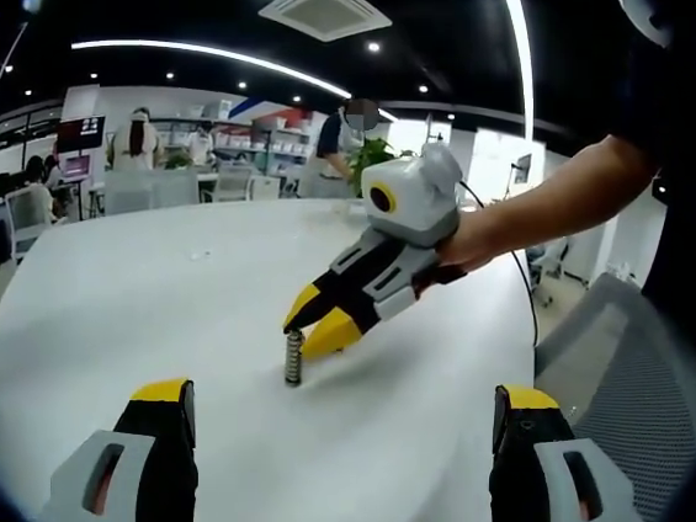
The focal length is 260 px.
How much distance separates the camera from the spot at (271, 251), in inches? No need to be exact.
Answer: Depth: 21in.
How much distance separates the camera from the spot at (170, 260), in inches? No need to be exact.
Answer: Depth: 16in.
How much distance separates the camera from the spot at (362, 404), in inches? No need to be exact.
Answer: Depth: 8in.
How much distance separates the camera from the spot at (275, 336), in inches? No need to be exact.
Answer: Depth: 11in.
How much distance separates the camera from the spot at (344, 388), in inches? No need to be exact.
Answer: Depth: 9in.
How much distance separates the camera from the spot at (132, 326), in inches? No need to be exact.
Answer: Depth: 9in.
